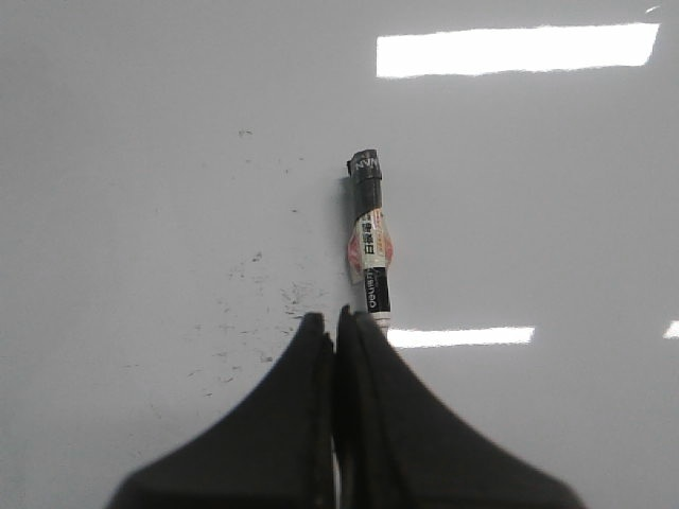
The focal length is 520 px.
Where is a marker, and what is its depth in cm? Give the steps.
Location: (371, 249)
Endpoints: (349, 243), (390, 242)
Apparent size = √((390 - 349)² + (243 - 242)²) = 41 px
Real size ≈ 2.7 cm
Distance from the camera = focal length × real size / apparent size = 520 × 2.7 / 41 = 34.2 cm
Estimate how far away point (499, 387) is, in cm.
33.3
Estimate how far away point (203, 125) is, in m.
0.38
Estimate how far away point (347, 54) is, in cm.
39.2
